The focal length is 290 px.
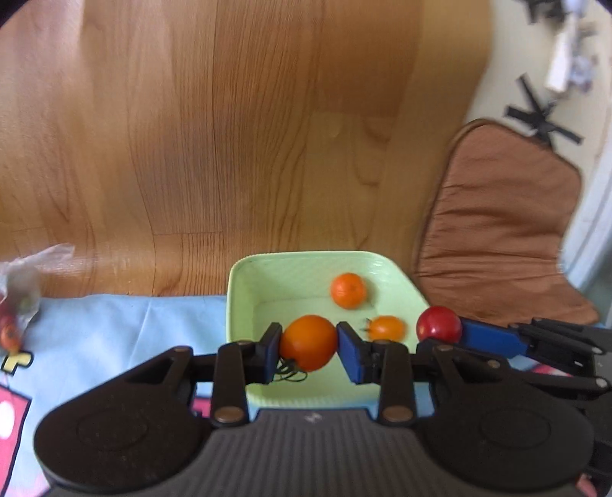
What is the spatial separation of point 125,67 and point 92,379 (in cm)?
28.2

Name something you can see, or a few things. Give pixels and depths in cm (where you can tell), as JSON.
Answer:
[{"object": "light blue cartoon cloth", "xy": [115, 329], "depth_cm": 22.9}, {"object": "small round orange mandarin", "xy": [348, 289], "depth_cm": 26.6}, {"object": "small oval orange tomato", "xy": [387, 328], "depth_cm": 22.8}, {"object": "crinkly clear plastic bag", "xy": [21, 291]}, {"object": "pale green square plastic tray", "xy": [245, 283], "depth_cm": 26.1}, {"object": "round orange tomato", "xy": [308, 343], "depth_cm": 13.3}]

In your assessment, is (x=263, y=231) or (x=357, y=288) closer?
(x=357, y=288)

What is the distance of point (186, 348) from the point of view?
96 millimetres

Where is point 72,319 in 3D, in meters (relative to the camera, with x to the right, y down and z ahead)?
(-0.266, 0.063, 0.226)

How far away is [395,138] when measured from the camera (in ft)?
0.878

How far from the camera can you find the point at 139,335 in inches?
9.04

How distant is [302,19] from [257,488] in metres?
0.273

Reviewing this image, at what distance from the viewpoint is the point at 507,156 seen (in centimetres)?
27.9

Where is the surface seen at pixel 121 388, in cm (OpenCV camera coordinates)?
(-5.2, 3.4, 5.8)

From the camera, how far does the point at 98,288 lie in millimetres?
269

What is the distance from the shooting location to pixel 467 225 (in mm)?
334

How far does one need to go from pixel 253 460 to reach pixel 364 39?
0.903 feet

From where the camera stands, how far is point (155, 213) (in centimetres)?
27.7

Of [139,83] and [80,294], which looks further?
[80,294]

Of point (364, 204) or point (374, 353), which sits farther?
point (364, 204)

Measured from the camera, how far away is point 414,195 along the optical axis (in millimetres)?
320

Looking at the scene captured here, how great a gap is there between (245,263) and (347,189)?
0.136 meters
